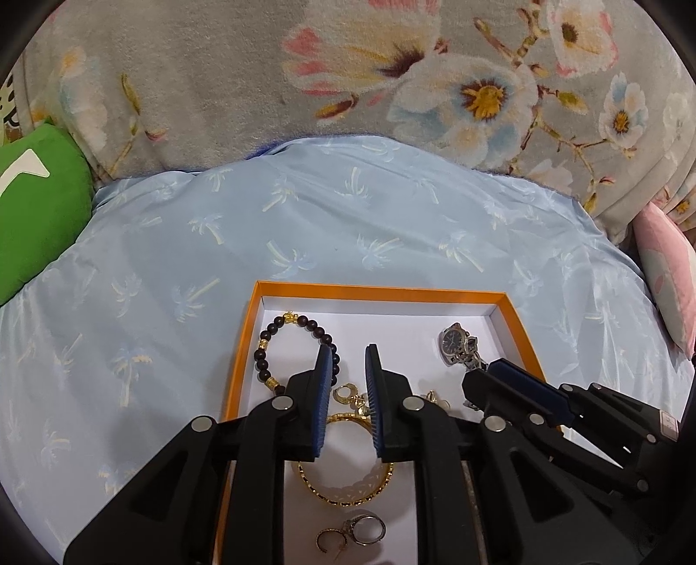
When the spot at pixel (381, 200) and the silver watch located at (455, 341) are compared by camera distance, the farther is the spot at pixel (381, 200).
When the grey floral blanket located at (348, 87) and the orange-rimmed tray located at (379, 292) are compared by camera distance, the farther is the grey floral blanket.
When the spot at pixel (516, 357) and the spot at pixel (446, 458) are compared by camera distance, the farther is the spot at pixel (516, 357).
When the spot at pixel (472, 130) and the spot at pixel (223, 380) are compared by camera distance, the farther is the spot at pixel (472, 130).
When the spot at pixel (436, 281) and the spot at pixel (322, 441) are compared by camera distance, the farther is the spot at pixel (436, 281).
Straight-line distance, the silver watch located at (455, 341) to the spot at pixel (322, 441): 14.3 centimeters.
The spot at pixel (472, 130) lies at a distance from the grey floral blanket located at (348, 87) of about 18.2 centimeters.
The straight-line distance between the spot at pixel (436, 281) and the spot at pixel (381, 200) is 10.8 centimeters.
